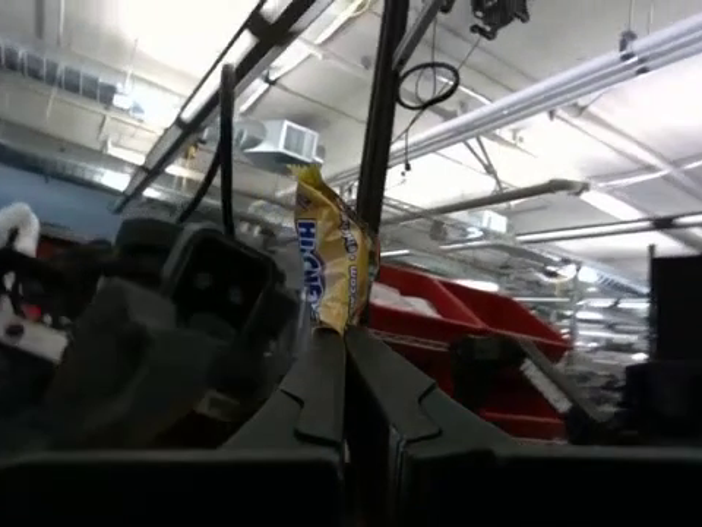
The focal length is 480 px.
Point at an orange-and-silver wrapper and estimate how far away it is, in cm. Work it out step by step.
Location: (340, 251)
Edges: (299, 253), (376, 241)
Size in pixels = √((376 − 299)² + (253 − 241)²) = 78 px
Actual size ≈ 2.0 cm
Distance from the camera = focal length × actual size / size in pixels = 480 × 2.0 / 78 = 12.3 cm
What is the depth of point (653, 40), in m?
2.111
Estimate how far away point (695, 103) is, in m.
2.830
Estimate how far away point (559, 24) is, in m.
2.461
